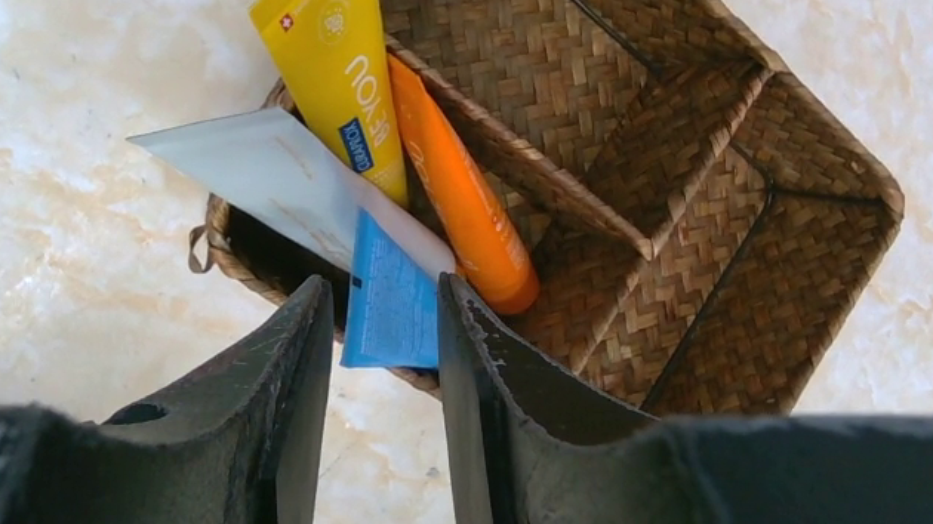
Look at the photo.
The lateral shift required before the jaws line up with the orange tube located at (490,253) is 0.042 m to the right.
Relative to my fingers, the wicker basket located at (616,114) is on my right.
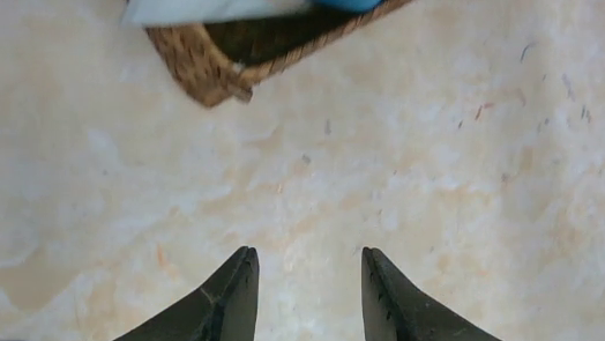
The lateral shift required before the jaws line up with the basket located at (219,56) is 0.039 m to the left.
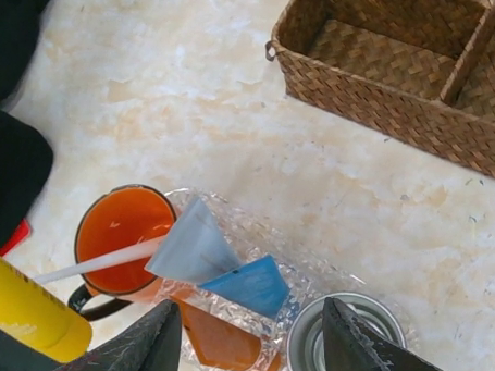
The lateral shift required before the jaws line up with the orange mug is 0.108 m to the left.
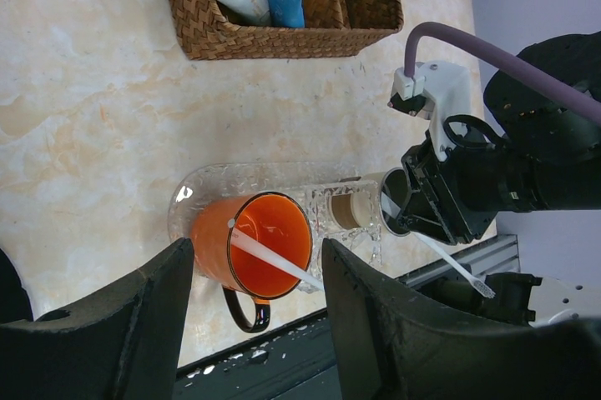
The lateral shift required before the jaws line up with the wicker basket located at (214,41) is 0.038 m to the left.
